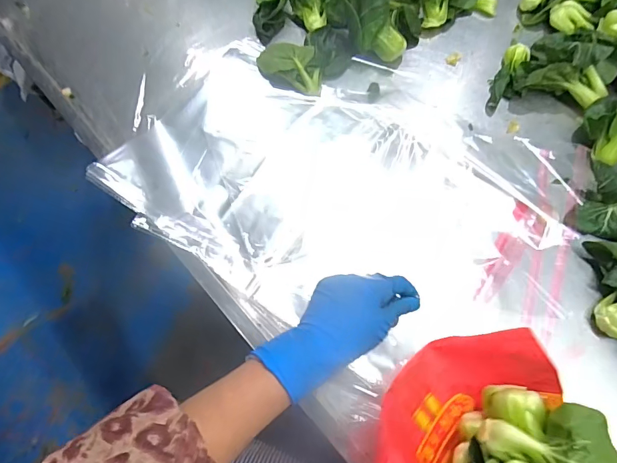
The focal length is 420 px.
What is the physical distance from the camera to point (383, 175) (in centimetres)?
54.3

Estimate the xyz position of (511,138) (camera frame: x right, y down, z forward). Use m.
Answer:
(0.272, -0.125, 0.558)

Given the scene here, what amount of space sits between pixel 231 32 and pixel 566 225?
0.54 m

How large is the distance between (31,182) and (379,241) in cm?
144.6

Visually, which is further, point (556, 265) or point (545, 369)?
point (556, 265)

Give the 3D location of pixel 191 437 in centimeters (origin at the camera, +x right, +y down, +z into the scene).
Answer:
(-8.2, 14.4, 29.0)

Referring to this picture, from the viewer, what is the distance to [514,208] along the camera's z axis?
52.3 centimetres

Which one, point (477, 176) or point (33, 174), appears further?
point (33, 174)

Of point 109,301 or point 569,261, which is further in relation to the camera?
point 109,301

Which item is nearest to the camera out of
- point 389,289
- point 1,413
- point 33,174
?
point 389,289

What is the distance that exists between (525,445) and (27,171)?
5.576 feet

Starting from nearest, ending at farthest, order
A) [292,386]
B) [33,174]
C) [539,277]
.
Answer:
[292,386], [539,277], [33,174]

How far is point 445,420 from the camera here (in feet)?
1.36

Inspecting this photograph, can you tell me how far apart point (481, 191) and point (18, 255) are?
1492 millimetres

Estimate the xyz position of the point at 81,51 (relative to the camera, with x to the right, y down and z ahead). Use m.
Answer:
(-0.342, -0.271, 0.627)

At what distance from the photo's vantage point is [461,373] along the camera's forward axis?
408 mm

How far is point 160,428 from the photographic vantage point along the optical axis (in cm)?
28.8

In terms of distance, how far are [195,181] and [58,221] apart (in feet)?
3.71

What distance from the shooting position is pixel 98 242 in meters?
1.36

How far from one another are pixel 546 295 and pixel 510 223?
96 mm

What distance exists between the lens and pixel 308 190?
0.54m

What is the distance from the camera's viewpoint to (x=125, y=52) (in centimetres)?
62.9

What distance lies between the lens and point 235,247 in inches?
19.94
